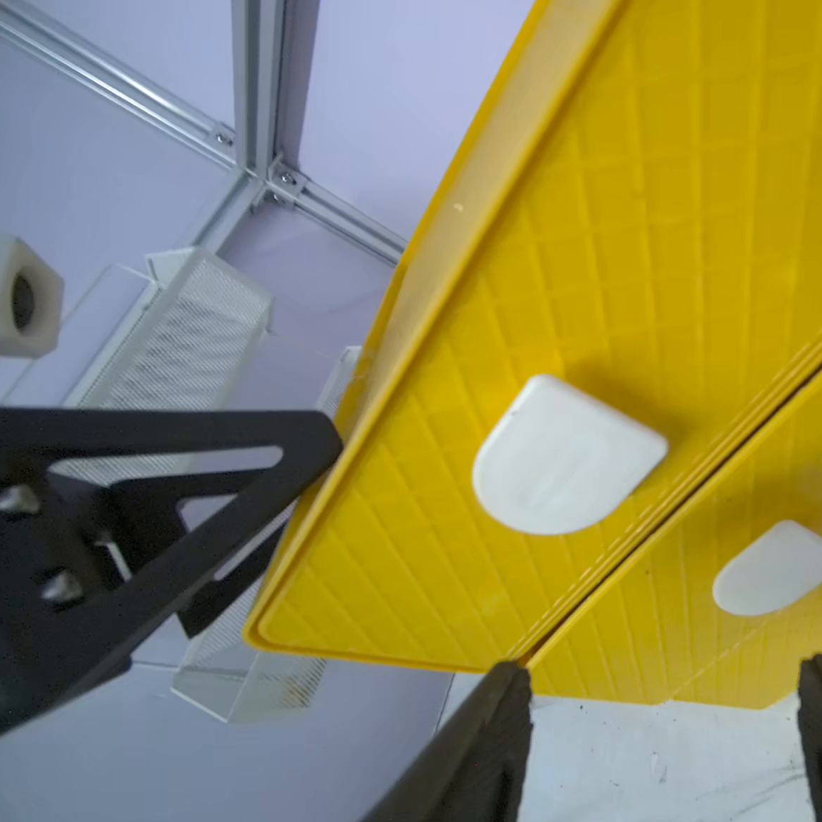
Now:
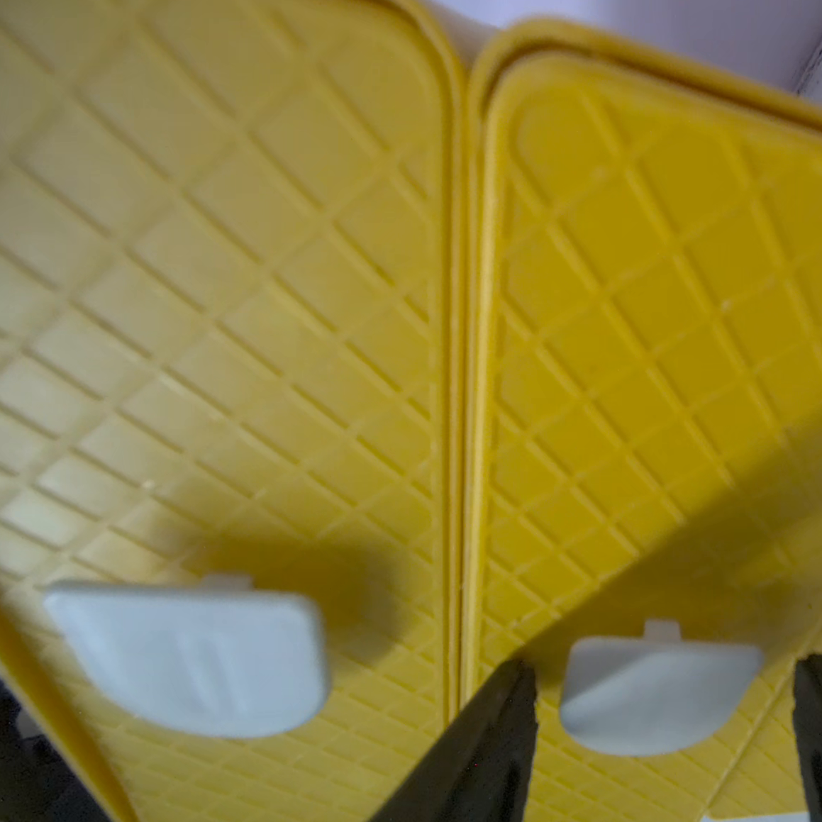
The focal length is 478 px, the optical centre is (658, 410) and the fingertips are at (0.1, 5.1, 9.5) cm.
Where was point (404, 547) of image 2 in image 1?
[703, 430]
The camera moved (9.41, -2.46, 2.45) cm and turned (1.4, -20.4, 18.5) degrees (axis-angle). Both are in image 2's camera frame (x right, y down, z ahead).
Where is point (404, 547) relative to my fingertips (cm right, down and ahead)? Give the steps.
Match in image 1: (703, 430)
Lens distortion: small
With the camera's turn undone = (703, 430) rotated by (-1.4, 20.4, -18.5) degrees = (892, 398)
Disparity in x = 892 - 404 = 488 px
Pixels from centre = 892 - 658 = 234 px
Depth = (focal length * move right - pixels from centre * move ahead) / disparity = (478 * 9.41 - 234 * 2.45) / 488 = (4497.98 - 573.3) / 488 = 3924.68 / 488 = 8.0 cm
Right of the camera = (x - centre x) * depth / focal length = (404 - 658) * 8.0 / 478 = -4.3 cm
Down from the camera = (y - centre y) * depth / focal length = (547 - 410) * 8.0 / 478 = 2.3 cm
Offset = (right, down, depth) - fingertips = (-4.3, 2.3, 8.0) - (0.1, 5.1, 9.5) = (-4.4, -2.8, -1.5) cm
Would the fingertips close on that exact spot? no
